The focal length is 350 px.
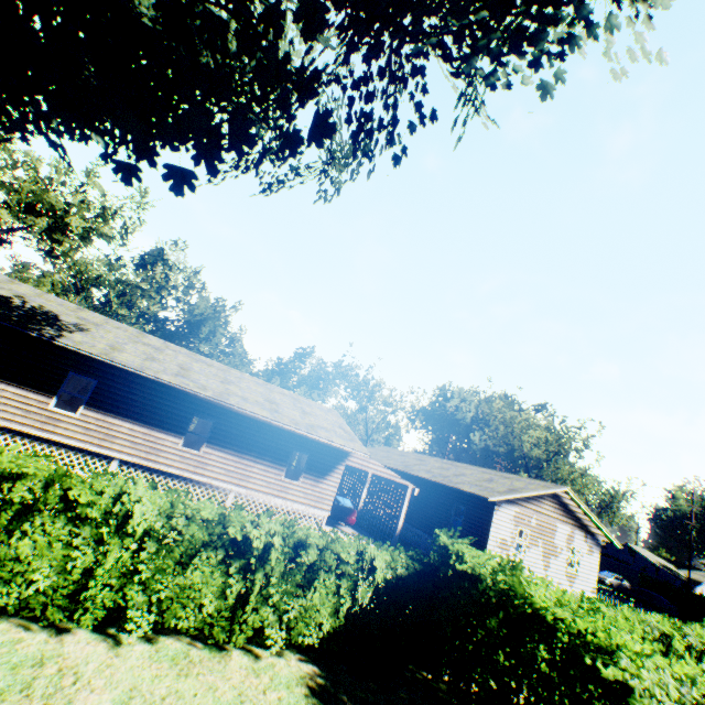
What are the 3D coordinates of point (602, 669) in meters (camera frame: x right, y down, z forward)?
(2.86, 3.64, 4.05)

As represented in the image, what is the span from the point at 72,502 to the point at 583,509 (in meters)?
26.8

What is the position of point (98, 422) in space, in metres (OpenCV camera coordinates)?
(-10.43, 2.87, 14.48)

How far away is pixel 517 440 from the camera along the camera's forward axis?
67.9 meters

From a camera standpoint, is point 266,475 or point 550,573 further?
point 550,573

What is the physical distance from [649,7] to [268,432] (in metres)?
17.6

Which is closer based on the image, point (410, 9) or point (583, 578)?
point (410, 9)

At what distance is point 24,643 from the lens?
16.7 feet

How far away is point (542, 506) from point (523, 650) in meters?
19.0

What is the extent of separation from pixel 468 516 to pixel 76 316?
2369 cm

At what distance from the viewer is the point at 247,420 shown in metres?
17.1

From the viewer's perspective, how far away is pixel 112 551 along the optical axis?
587 cm

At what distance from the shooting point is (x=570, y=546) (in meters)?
22.3

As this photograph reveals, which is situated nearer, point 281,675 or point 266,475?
point 281,675

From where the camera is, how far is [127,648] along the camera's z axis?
5703 millimetres

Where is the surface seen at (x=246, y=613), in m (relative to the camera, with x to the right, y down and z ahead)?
(-2.09, 5.12, 6.92)

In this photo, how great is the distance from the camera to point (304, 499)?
17.8m

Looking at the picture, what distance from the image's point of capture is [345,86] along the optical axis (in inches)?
256

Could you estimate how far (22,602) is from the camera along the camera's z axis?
17.8 feet

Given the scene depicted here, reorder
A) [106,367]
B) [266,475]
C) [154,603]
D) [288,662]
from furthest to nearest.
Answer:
[266,475]
[106,367]
[288,662]
[154,603]

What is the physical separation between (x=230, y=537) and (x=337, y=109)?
46.7 feet

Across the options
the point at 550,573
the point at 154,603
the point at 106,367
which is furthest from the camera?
the point at 550,573

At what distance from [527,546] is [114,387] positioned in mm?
23317
